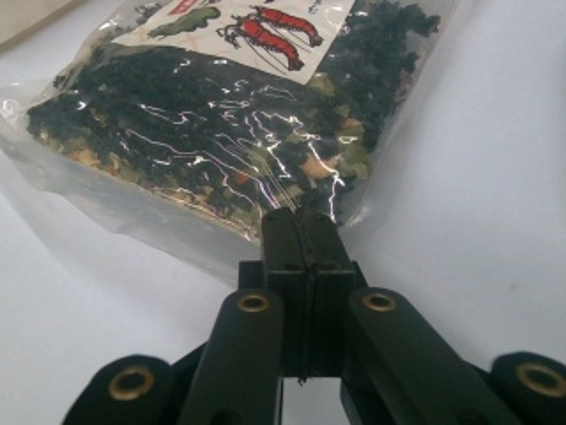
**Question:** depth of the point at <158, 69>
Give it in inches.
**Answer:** Approximately 6 inches.

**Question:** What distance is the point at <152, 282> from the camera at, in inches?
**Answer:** Close to 5 inches.

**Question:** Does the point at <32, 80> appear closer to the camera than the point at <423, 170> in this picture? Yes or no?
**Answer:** No.

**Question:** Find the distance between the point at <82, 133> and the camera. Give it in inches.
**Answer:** 6 inches, roughly.

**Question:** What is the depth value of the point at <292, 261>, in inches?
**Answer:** Close to 3 inches.

